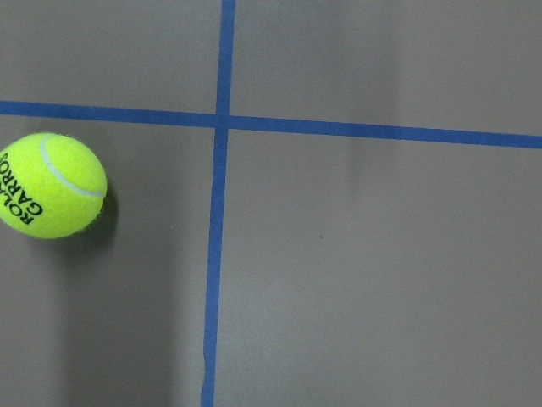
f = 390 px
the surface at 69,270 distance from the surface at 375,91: 27.1 cm
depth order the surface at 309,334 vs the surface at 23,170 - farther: the surface at 309,334
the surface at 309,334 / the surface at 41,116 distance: 26.4 cm
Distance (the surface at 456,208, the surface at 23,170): 30.6 cm
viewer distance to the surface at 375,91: 30.1 cm
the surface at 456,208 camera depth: 31.2 cm
